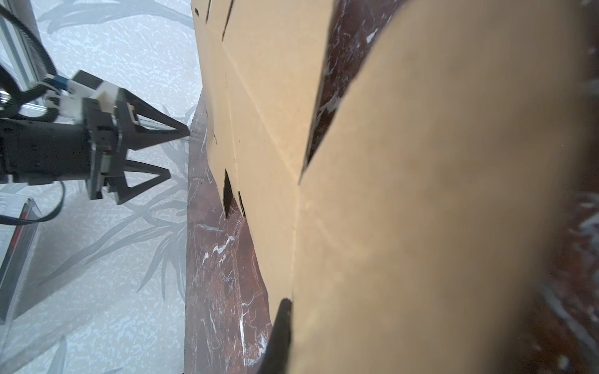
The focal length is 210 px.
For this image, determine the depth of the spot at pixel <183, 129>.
10.9 in.
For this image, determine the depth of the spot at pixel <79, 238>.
22.3 in.
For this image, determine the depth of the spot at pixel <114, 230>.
24.1 in.
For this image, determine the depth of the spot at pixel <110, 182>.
11.0 in.
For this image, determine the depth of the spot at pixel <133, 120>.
8.8 in.
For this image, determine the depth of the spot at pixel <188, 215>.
25.0 in.
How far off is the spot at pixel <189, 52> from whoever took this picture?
22.8 in.
